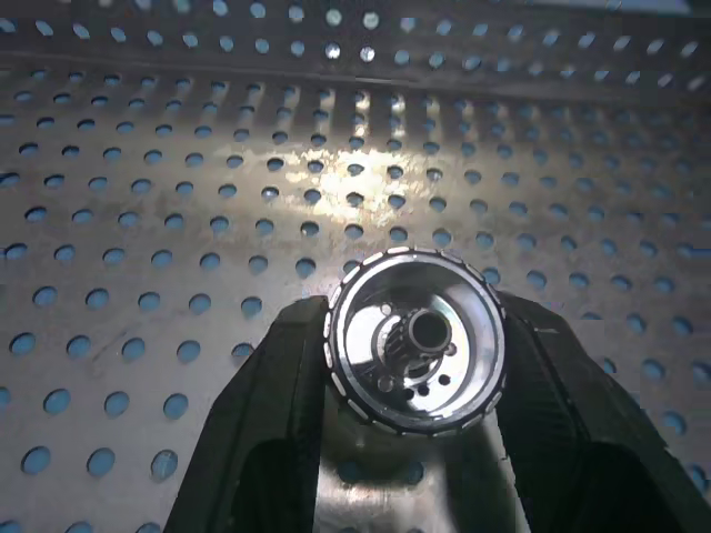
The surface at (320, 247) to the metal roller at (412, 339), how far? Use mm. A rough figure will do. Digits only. 73
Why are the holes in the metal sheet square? The holes in the metal sheet are round, not square.
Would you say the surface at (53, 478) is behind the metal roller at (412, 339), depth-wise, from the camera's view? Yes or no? Yes.
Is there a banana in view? No, there isn't one.
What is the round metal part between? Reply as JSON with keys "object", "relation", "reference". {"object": "round metal part", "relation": "between", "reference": "black gripper fingers"}
